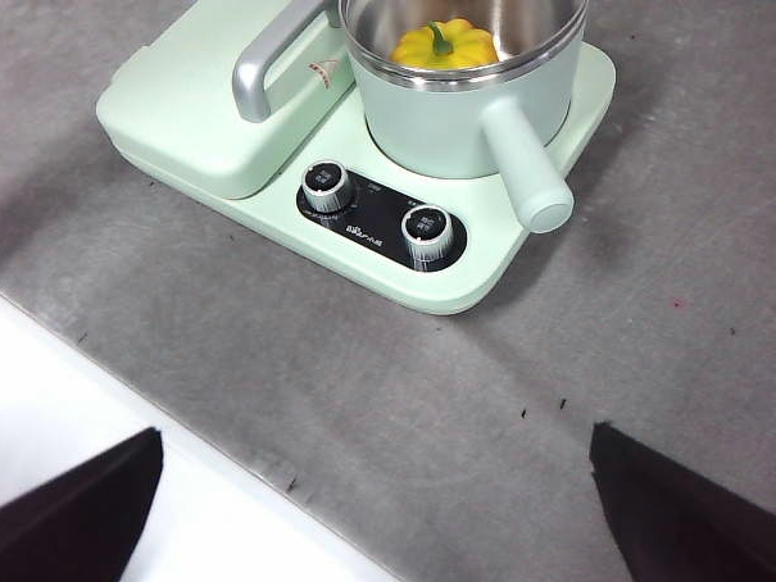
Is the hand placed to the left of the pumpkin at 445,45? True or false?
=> true
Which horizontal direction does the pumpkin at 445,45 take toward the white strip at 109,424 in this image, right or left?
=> left
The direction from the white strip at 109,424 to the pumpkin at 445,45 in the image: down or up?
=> up
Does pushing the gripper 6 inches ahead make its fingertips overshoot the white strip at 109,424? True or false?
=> false
